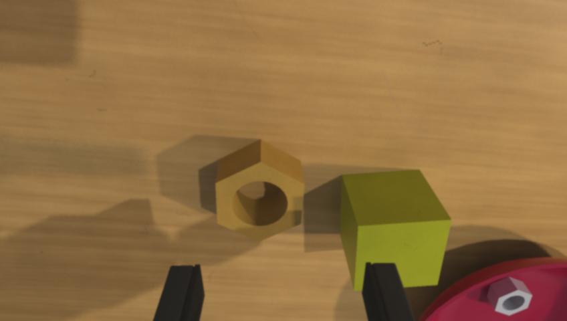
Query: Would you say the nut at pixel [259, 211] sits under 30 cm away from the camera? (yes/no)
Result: yes
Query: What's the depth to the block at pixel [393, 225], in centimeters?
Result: 16.3 cm
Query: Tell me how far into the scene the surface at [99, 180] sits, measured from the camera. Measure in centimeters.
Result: 19.0 cm
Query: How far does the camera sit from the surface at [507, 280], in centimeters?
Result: 23.1 cm
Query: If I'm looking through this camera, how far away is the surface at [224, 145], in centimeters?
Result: 18.4 cm
